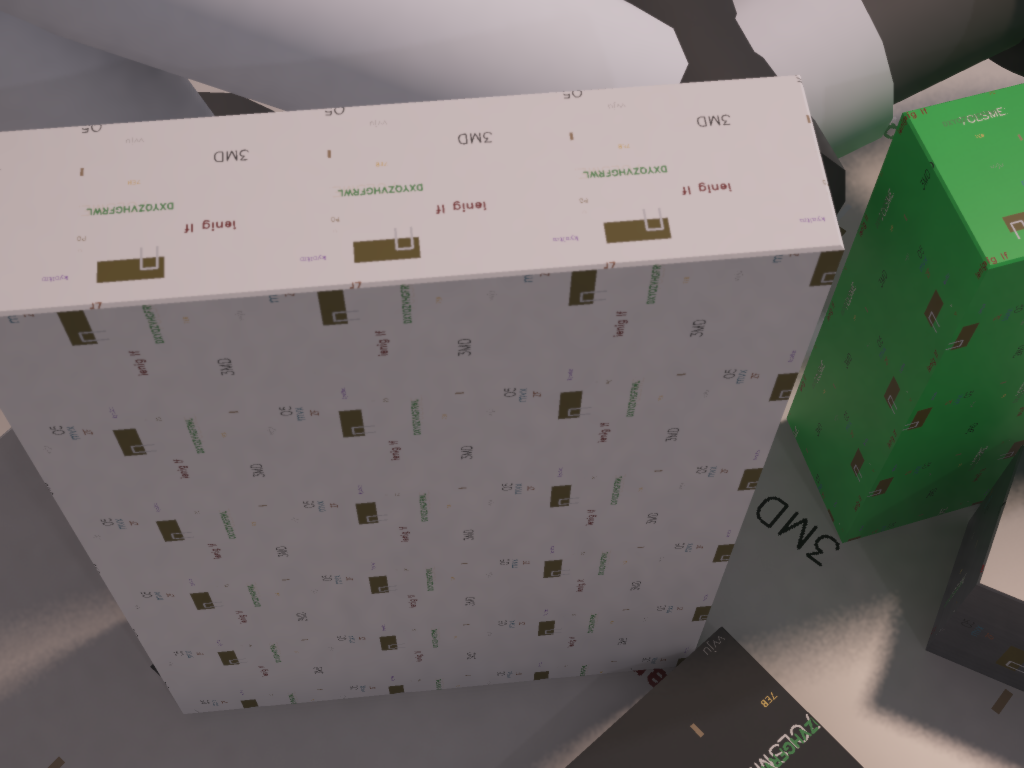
[request] So how far is the box at x=413, y=374 from the spot at pixel x=264, y=357?
[reply] ~0.037 m.
[request] How far does the box at x=413, y=374 lie from the point of view of this shot?
[reply] ~0.362 m.
[request] Tell me how far it is between the spot at pixel x=970, y=536 and the spot at pixel x=737, y=301.
[reply] ~0.288 m.
